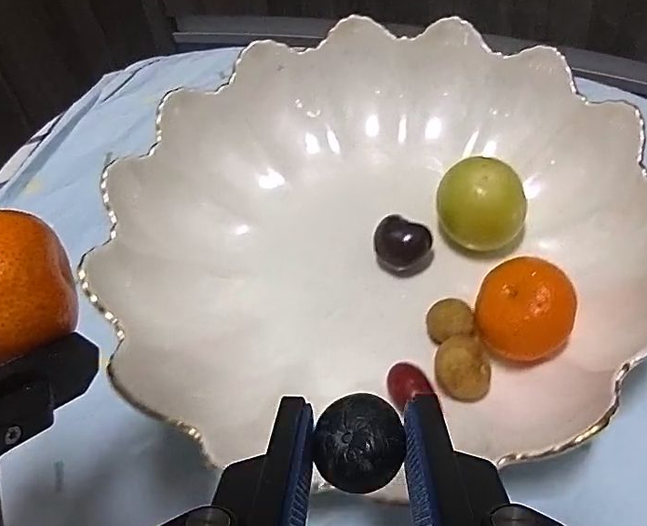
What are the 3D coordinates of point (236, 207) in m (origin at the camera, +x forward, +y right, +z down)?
(0.335, -0.051, -0.033)

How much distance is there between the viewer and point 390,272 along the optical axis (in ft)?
0.986

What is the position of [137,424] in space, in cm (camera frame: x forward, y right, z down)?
(27.1, -9.4, 8.1)

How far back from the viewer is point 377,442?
11.4 cm

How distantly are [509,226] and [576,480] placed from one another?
0.128 m

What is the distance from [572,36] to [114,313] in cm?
47.3

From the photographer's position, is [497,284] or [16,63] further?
[16,63]

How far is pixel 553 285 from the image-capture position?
0.769ft

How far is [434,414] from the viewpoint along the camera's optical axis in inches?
4.39

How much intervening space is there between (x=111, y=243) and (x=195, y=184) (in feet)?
0.237

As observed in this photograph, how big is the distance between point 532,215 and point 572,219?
23 mm

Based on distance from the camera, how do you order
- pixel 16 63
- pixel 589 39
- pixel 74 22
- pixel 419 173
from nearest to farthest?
pixel 419 173 → pixel 589 39 → pixel 74 22 → pixel 16 63

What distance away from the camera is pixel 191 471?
0.254 metres

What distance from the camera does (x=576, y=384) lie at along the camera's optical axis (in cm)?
22.0

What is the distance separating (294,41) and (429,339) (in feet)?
1.380

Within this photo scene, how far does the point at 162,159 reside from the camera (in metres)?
0.310

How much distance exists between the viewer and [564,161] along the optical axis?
29.7 centimetres

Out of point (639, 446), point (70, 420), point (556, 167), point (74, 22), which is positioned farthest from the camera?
point (74, 22)

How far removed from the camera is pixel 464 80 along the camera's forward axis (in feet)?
1.078

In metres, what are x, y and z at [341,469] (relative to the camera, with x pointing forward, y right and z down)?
(0.114, 0.003, 0.043)

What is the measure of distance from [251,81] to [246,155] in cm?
4.7

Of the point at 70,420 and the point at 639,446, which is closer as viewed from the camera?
the point at 639,446

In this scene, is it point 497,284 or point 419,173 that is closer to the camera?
point 497,284
